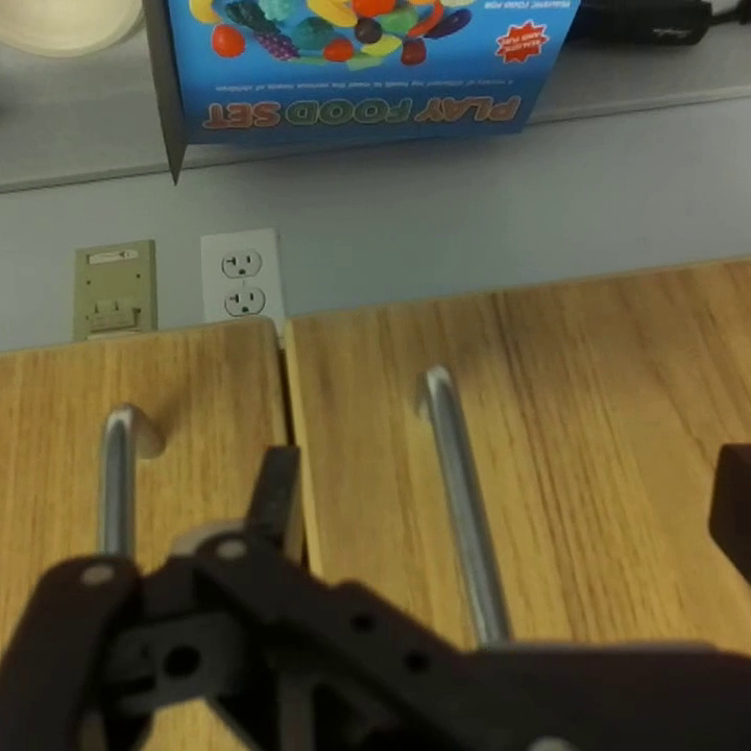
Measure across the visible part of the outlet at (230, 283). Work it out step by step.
True span ≈ 6.7 cm
Opposite edges: (203, 285), (281, 281)
Span in pixels = √((281 − 203)² + (285 − 281)²) = 78 px
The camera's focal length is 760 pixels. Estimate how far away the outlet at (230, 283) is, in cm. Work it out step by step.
Distance = focal length × true span ÷ span in pixels = 760 × 6.7 ÷ 78 = 65.3 cm
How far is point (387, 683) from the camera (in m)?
0.082
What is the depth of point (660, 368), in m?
0.217
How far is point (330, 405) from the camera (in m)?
0.216
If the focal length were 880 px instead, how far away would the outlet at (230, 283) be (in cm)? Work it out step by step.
Distance = focal length × true span ÷ span in pixels = 880 × 6.7 ÷ 78 = 75.6 cm
